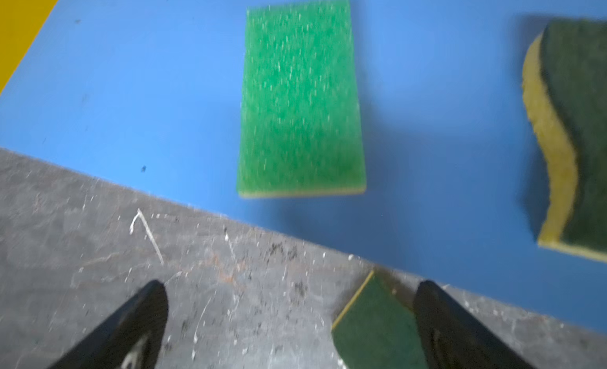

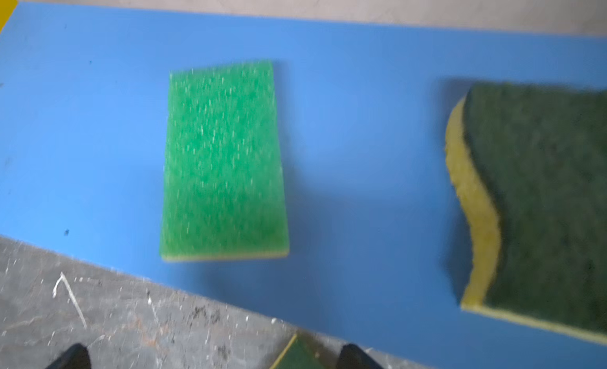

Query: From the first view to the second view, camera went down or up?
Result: up
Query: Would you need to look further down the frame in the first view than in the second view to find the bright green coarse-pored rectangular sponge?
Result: no
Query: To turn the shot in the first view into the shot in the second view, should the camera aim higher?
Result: yes
